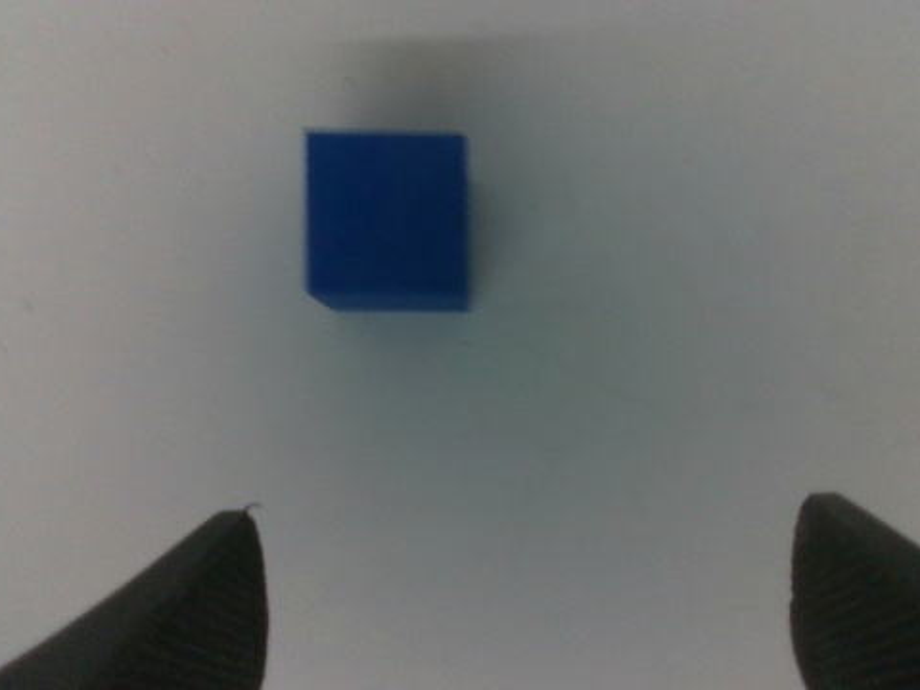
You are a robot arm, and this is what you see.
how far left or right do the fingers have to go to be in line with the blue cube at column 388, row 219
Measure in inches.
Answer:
Left by 1.4 inches.
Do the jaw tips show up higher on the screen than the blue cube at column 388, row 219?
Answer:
No.
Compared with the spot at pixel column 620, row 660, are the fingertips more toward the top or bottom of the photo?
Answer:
Top.
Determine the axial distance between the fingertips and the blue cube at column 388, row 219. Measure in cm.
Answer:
Roughly 15.7 centimetres.
